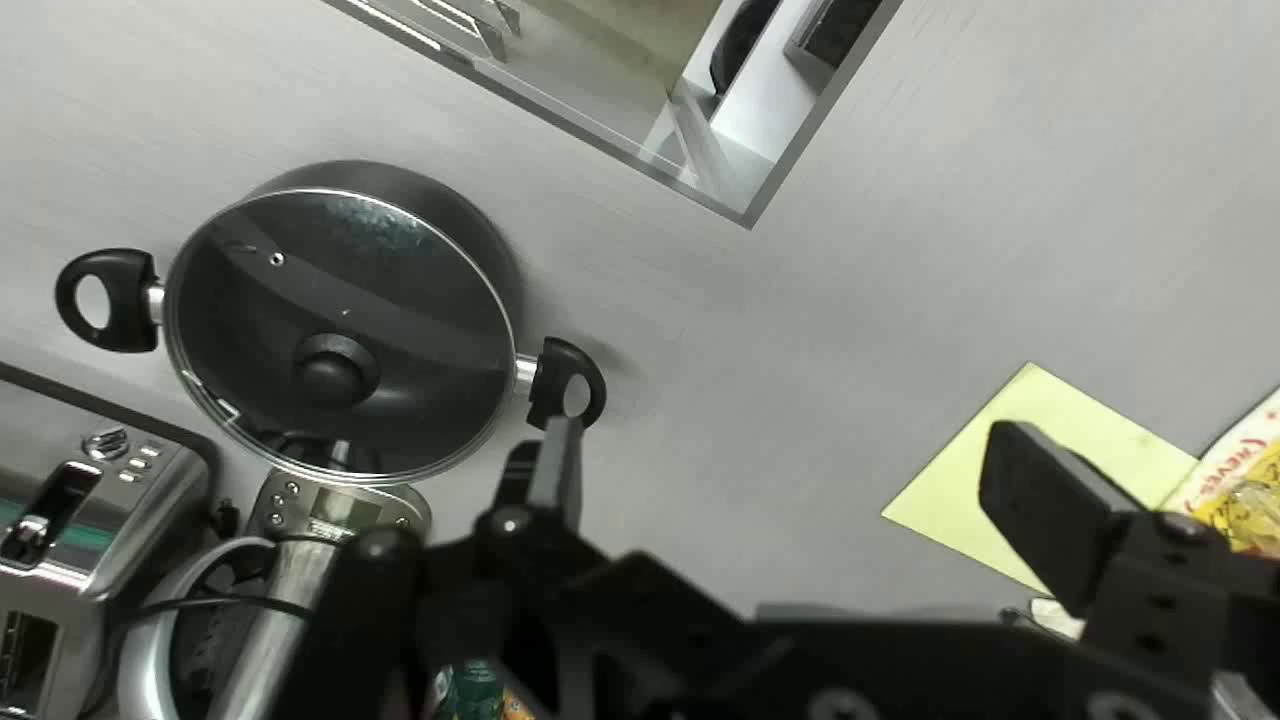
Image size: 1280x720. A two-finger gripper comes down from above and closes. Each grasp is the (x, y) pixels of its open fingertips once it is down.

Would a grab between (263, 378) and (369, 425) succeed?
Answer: No

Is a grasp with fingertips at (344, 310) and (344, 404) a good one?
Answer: Yes

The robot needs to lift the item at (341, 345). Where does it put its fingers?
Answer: [[286, 331], [395, 382]]

